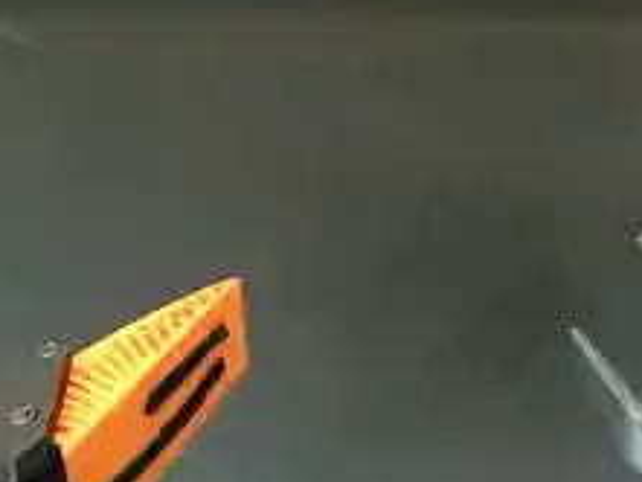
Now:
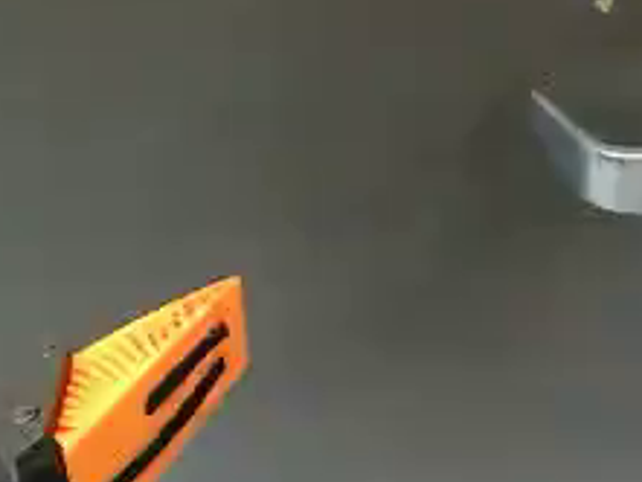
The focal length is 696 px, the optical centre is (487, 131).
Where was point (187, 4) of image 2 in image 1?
[230, 232]
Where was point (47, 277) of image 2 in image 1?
hidden
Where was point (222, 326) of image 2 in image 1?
on the gripper
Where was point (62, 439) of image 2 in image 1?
on the gripper
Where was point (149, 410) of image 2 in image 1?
on the gripper
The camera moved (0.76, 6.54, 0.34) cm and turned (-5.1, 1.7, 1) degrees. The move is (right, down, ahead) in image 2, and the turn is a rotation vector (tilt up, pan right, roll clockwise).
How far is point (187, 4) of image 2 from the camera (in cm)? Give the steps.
Same point in image 1: (230, 232)
Lens distortion: small
Without the rotation = (230, 232) rotated by (5.1, -1.7, -1) degrees = (210, 175)
Disparity in y = 175 − 4 = 171 px
Pixels from centre = 175 − 131 = 44 px
Depth = (focal length × move down − pixels from centre × move ahead) / disparity = (696 × 6.54 − 44 × 0.34) / 171 = (4551.84 − 14.96) / 171 = 4536.88 / 171 = 26.5 cm
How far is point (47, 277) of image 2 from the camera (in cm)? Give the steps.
Same point in image 1: hidden, so can't triangulate
Depth ≈ 33.4 cm
